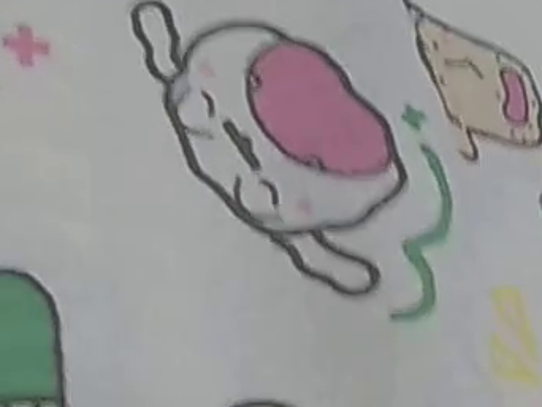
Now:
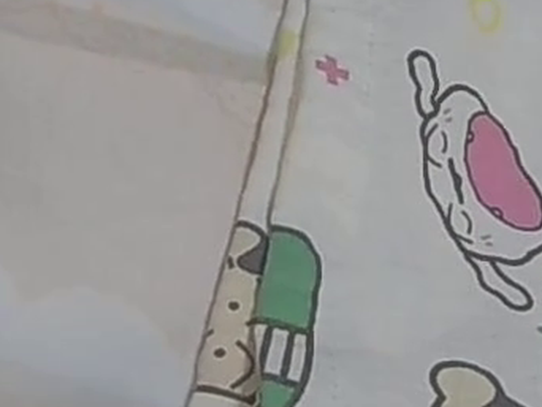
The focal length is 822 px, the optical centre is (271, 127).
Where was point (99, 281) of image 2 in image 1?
out of view
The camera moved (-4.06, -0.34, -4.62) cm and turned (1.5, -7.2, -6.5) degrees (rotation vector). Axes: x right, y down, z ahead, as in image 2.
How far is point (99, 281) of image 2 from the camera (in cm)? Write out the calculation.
Same point in image 1: out of view, so can't triangulate
Depth by eye ≈ 13.6 cm
